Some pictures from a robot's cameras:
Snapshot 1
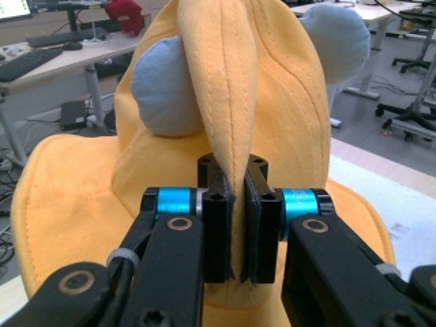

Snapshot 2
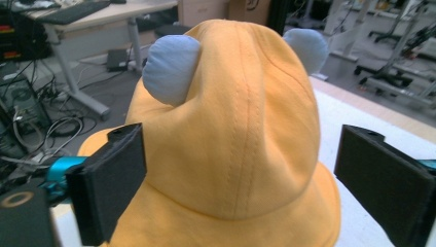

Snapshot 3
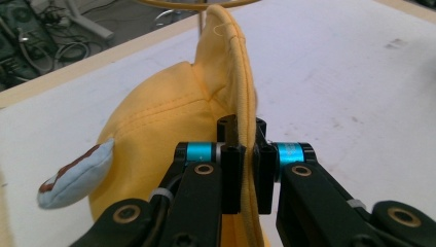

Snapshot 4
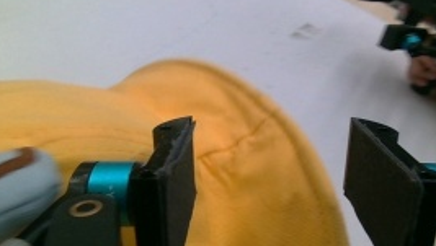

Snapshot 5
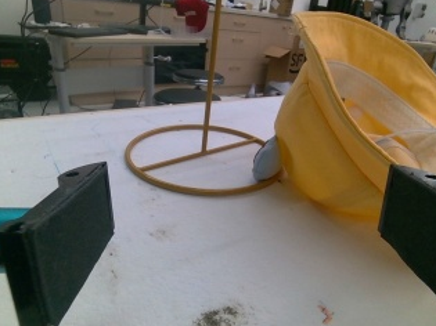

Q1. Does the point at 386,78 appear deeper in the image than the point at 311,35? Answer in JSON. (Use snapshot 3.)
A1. {"answer": false}

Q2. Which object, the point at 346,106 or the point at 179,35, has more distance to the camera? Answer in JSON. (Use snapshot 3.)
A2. {"answer": "point at 179,35"}

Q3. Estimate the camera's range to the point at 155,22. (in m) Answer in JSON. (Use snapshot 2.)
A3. {"answer_m": 2.490}

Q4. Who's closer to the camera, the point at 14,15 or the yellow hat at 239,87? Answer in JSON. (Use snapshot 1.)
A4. {"answer": "yellow hat at 239,87"}

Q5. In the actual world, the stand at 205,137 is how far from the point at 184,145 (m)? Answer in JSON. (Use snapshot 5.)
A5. {"answer_m": 0.039}

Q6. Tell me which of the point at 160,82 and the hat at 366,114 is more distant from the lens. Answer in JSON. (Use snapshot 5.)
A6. {"answer": "point at 160,82"}

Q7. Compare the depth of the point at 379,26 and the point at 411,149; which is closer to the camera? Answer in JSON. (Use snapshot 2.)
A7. {"answer": "point at 411,149"}

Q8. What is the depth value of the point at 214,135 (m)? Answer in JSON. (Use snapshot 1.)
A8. {"answer_m": 0.101}

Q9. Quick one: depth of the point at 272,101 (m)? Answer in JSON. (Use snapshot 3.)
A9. {"answer_m": 0.343}

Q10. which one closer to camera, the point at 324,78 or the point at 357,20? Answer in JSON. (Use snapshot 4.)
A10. {"answer": "point at 324,78"}

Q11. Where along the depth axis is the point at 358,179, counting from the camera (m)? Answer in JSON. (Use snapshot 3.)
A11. {"answer_m": 0.270}

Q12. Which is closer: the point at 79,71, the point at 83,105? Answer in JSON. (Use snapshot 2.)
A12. {"answer": "point at 83,105"}

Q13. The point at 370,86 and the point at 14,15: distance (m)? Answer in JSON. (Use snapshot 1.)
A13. {"answer_m": 2.848}

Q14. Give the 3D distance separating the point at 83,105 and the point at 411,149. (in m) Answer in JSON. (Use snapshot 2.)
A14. {"answer_m": 1.726}

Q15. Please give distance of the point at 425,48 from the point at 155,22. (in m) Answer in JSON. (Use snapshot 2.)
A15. {"answer_m": 3.188}

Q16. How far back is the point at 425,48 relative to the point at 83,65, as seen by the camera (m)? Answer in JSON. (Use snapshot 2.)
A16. {"answer_m": 0.602}

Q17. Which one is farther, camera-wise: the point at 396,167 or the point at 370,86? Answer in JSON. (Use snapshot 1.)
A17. {"answer": "point at 370,86"}

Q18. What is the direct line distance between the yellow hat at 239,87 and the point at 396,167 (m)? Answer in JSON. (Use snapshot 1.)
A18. {"answer_m": 0.723}

